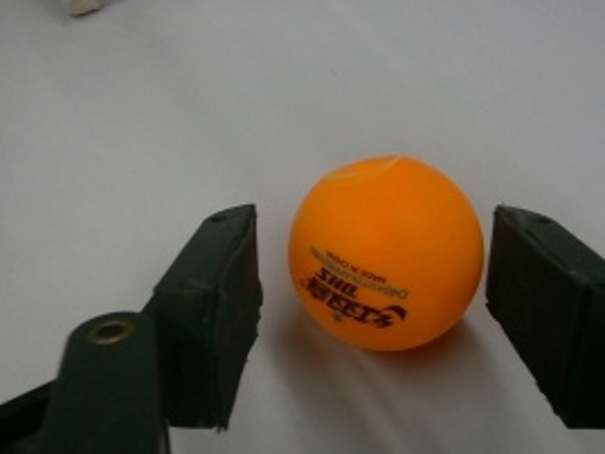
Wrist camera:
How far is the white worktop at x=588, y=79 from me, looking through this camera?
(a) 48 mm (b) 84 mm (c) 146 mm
(c)
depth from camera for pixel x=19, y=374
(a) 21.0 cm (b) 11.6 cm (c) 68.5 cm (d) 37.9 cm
(b)
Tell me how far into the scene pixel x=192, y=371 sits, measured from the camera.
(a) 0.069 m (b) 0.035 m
(a)
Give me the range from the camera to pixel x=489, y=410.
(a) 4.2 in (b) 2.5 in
(a)
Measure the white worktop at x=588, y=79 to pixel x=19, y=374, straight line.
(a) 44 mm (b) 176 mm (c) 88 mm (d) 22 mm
(b)
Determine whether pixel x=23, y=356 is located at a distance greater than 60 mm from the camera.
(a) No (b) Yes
(b)
